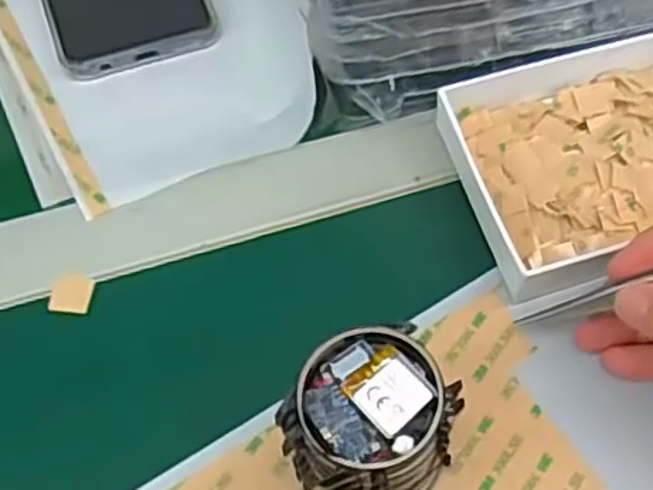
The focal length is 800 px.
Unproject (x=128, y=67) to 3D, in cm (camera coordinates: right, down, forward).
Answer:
(-9.4, -8.7, 41.4)

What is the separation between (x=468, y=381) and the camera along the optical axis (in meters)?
0.305

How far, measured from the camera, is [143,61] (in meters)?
0.416

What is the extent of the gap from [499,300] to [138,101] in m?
0.201

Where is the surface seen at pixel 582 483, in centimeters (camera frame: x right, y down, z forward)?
(9.4, 8.7, 28.0)

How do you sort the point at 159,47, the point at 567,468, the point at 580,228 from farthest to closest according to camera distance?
1. the point at 159,47
2. the point at 580,228
3. the point at 567,468

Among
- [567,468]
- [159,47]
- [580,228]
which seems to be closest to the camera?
[567,468]

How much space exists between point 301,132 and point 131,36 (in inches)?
4.18

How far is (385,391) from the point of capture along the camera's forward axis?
0.815ft

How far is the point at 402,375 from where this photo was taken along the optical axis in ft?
0.821

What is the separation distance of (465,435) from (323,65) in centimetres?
17.3

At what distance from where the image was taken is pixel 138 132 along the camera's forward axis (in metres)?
0.390

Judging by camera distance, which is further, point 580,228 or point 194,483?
point 580,228

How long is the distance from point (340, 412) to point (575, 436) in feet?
0.332

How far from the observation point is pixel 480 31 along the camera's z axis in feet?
1.132

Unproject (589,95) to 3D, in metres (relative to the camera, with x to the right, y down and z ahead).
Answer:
(0.123, -0.069, 0.359)

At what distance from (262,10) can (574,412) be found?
0.253 metres

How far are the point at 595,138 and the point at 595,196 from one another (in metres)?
0.030

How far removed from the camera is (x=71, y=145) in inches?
15.40

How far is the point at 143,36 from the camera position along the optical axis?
0.421 meters

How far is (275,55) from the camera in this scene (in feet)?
1.327
